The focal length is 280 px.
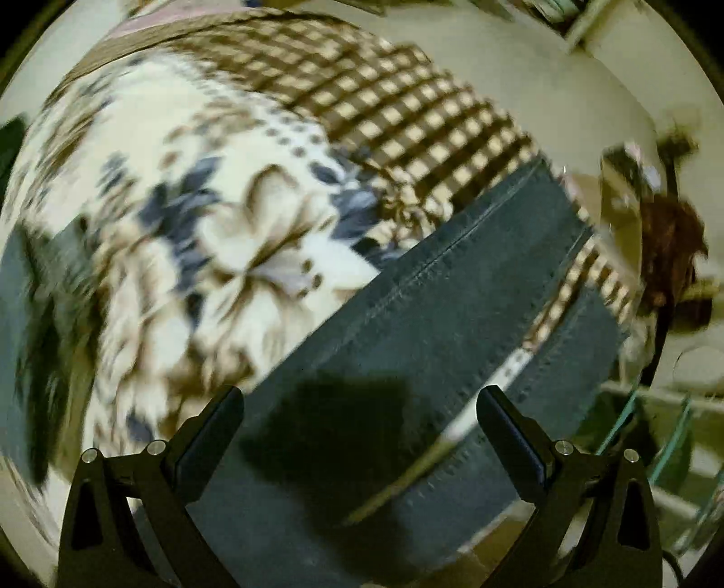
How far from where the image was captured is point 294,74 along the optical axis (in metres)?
0.219

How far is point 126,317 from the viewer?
0.191m

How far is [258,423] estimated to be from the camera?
0.202 m

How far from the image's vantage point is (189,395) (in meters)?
0.198

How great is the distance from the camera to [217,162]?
207 mm
